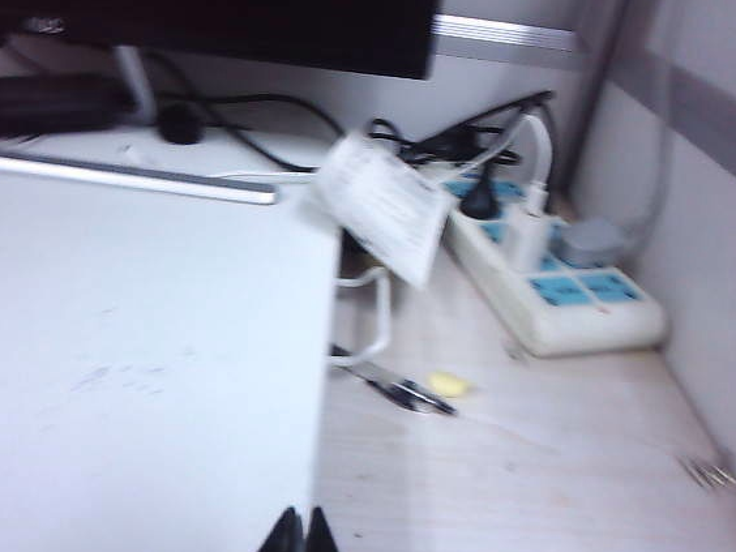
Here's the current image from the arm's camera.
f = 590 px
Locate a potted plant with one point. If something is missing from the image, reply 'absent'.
absent
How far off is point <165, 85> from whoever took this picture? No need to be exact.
approx. 21 in
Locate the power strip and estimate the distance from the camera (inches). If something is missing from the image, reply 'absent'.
<548, 268>, 17 in
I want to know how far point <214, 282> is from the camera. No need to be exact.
approx. 13 in
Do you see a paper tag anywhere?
yep
